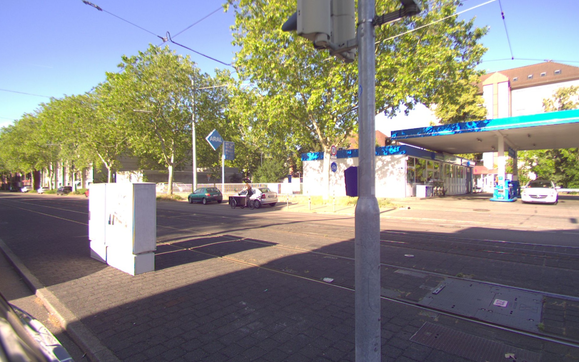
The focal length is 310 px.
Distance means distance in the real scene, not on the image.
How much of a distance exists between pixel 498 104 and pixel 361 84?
59.3 meters

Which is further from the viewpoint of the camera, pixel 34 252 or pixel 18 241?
pixel 18 241

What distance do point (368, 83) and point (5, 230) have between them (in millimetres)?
13052

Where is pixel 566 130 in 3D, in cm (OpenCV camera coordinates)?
(1776, -315, 2002)

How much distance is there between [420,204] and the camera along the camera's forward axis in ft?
62.6

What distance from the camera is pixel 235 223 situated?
36.3 feet

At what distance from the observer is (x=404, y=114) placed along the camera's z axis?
20655 mm

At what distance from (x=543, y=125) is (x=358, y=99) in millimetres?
21666

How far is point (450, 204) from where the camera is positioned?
18492 millimetres

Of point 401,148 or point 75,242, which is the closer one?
point 75,242

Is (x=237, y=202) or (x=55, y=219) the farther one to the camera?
(x=237, y=202)

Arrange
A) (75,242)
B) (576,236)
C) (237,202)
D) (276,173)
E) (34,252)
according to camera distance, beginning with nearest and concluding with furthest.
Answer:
(34,252) → (75,242) → (576,236) → (237,202) → (276,173)

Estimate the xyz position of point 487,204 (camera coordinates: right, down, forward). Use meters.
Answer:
(12.02, 1.38, 18.91)

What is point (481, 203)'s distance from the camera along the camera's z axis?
1902 cm

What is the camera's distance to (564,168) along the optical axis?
43.9 meters

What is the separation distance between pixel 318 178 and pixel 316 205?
683 centimetres

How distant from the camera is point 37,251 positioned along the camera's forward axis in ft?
21.3

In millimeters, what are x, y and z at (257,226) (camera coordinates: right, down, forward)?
(-1054, 1458, 10201)

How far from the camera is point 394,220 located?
13470mm

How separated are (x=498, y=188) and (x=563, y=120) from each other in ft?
95.0

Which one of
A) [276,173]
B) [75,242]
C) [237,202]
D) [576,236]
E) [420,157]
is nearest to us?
[75,242]

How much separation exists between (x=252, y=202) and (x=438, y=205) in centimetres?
1131

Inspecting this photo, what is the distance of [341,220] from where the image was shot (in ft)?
43.1
